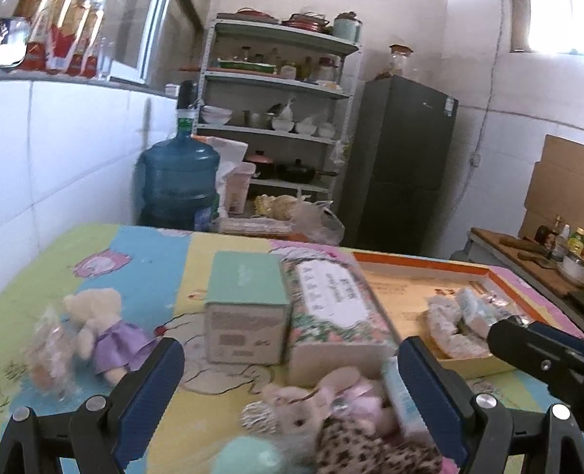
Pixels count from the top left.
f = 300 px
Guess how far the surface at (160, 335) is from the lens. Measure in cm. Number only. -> 25.0
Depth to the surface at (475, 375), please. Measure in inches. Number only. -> 9.7
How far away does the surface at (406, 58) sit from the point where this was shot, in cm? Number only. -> 185.7
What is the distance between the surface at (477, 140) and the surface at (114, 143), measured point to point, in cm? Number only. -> 215.4
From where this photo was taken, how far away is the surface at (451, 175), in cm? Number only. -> 203.7
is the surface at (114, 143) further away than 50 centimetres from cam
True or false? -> True
